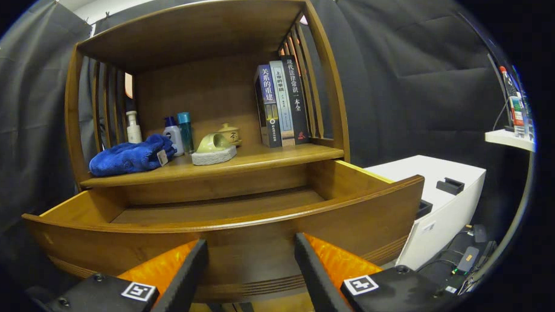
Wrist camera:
What is the distance between the camera and the curved-front wooden drawer at <242, 238>, in cm? Reply in plain English. -> The distance from the camera to the curved-front wooden drawer at <242, 238> is 13.1 cm.
Nearer to camera: pixel <238, 122>, or the crumpled blue cloth at <130, 156>? Reply in plain English. -> Pixel <238, 122> and the crumpled blue cloth at <130, 156> differ in depth, and the closer of them is the crumpled blue cloth at <130, 156>.
What's the z-distance of the wooden bench at <278, 158> from the camera, in cm? Reply in plain English. -> The z-distance from the camera to the wooden bench at <278, 158> is 35.7 cm.
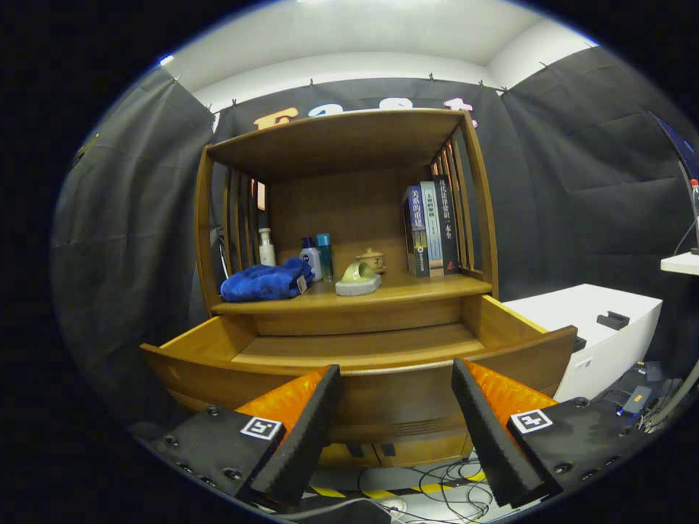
What is the distance between the camera and the blue cloth at <264, 282>, in cm? Reply in plain English. -> The distance from the camera to the blue cloth at <264, 282> is 46.1 cm.
Nearer to camera: pixel <317, 164>, or pixel <507, 392>? Reply in plain English. -> Pixel <317, 164> and pixel <507, 392> differ in depth, and the closer of them is pixel <507, 392>.
What's the z-distance of pixel <437, 372> from the camera, in cm? Reply in plain English. -> The z-distance from the camera to pixel <437, 372> is 14.4 cm.
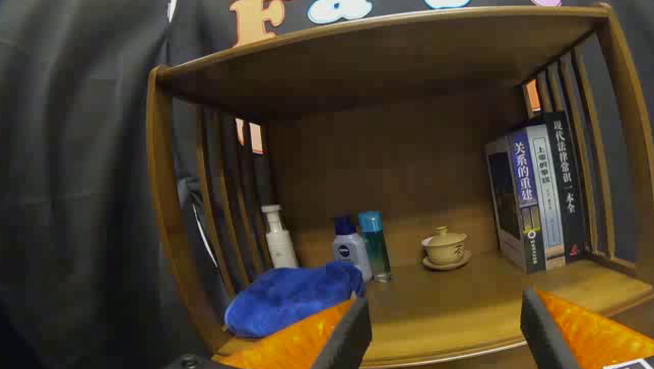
What is the distance between the camera and the small white-and-blue bottle at <351, 246>, in cm? Reply in plain English. -> The distance from the camera to the small white-and-blue bottle at <351, 246> is 60.5 cm.
Nearer to camera: the blue cloth at <292, 294>, or the wooden cabinet at <401, 212>? Reply in plain English. -> The blue cloth at <292, 294> and the wooden cabinet at <401, 212> differ in depth, and the closer of them is the blue cloth.
What's the z-distance of pixel <379, 193> from the camera, in cm? Reply in plain English. -> The z-distance from the camera to pixel <379, 193> is 68.1 cm.
